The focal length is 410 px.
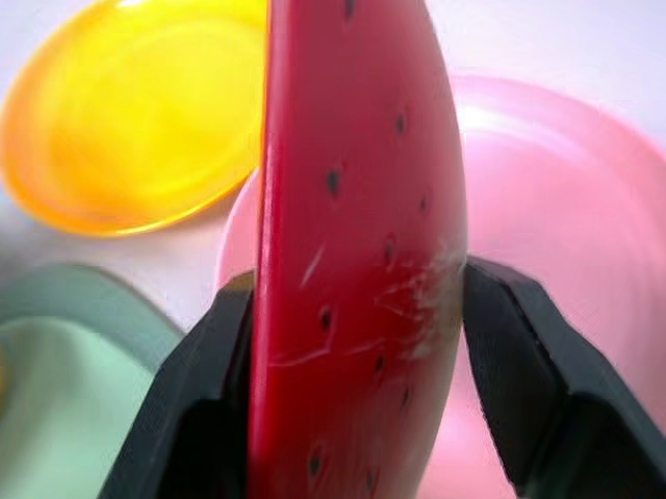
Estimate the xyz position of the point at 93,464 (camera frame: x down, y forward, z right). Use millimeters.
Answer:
(96, 182, -105)

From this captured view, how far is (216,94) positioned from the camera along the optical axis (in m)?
0.265

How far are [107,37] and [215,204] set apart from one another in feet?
0.584

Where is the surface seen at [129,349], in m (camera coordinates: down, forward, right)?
(0.050, 0.202, -0.098)

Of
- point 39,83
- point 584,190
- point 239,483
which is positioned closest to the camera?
point 239,483

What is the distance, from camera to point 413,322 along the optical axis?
0.079 m

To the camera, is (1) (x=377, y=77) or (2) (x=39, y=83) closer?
(1) (x=377, y=77)

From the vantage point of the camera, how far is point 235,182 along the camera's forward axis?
223mm

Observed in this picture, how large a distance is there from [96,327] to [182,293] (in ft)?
0.160

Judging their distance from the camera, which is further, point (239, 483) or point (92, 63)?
point (92, 63)

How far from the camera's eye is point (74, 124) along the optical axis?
0.274 m

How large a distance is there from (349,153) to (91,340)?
201mm

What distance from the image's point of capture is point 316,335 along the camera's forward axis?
0.197ft

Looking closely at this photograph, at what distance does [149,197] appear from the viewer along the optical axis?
0.239 metres

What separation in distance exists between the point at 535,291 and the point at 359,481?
0.149 feet

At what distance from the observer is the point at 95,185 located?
9.84 inches

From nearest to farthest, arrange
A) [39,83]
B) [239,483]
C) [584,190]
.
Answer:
[239,483] → [584,190] → [39,83]

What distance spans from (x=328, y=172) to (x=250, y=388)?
34mm

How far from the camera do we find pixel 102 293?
22.0cm

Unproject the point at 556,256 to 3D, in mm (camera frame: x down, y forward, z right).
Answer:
(3, 177, 99)

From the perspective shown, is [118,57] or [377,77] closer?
[377,77]

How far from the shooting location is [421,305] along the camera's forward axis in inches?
3.17

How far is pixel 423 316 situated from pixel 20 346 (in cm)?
23.0
